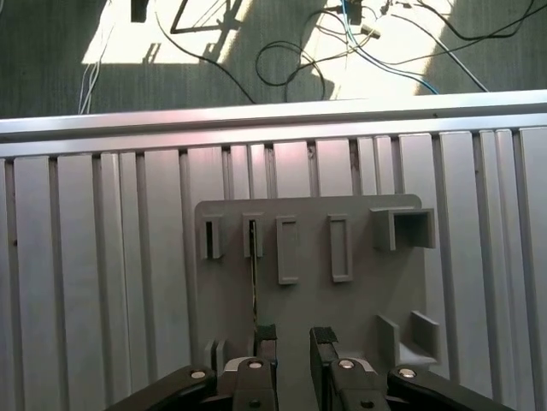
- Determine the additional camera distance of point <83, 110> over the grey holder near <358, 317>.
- Around 33.1 inches
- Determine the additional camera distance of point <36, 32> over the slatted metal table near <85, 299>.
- Around 33.3 inches
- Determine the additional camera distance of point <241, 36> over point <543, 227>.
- Around 33.4 inches
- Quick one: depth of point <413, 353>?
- Around 11.1 inches
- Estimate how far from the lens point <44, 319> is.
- Around 12.0 inches
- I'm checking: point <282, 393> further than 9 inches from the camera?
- Yes
